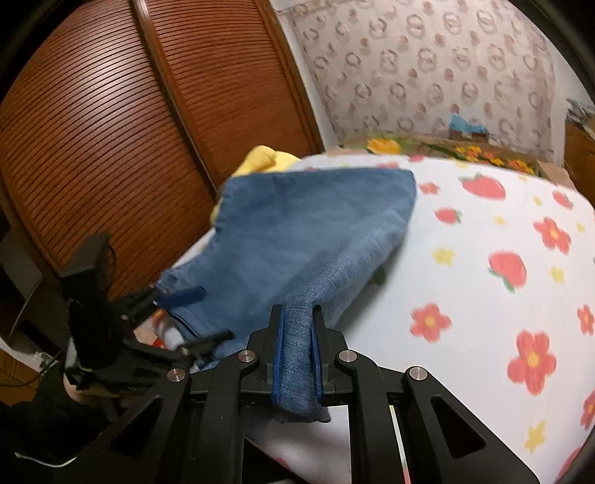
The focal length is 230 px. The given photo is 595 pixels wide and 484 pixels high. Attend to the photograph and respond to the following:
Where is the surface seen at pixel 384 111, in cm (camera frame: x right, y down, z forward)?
(78.0, -125.7, 162.6)

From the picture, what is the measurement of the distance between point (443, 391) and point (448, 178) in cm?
32.3

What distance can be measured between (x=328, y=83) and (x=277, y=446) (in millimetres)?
2338

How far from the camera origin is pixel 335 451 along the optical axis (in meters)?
0.110

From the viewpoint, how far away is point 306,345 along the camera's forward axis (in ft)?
0.329

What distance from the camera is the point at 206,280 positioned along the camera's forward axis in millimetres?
269

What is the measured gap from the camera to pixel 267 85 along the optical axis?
0.877 meters

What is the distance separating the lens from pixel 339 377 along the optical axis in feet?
0.238

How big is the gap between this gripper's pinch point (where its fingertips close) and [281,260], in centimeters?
11.6

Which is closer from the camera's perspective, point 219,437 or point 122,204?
point 219,437

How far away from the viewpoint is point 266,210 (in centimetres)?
28.7

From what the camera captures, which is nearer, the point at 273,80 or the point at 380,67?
the point at 273,80

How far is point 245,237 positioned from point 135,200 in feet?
1.873

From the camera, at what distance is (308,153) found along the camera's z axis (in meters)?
1.208

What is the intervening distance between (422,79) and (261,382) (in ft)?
6.902

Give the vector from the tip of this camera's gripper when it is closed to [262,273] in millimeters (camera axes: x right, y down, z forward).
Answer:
(-34, -20, 111)

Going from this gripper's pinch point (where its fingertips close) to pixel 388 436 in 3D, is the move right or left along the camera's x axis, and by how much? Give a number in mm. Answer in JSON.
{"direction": "right", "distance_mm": 23}

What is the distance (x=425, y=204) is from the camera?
24.9 cm

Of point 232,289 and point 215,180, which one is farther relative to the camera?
point 215,180

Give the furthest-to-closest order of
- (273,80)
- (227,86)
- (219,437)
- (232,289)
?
(273,80), (227,86), (232,289), (219,437)

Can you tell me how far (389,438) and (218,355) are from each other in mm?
150

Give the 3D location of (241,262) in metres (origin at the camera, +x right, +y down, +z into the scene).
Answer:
(-0.060, 0.007, 0.262)

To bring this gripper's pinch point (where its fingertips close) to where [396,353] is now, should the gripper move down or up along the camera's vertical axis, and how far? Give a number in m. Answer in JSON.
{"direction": "down", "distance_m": 0.032}

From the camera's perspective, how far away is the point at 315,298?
0.122m

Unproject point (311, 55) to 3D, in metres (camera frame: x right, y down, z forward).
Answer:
(0.156, -1.810, 1.519)

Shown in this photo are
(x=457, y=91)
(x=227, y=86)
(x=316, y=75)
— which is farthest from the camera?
(x=316, y=75)

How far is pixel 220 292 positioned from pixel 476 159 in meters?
1.308
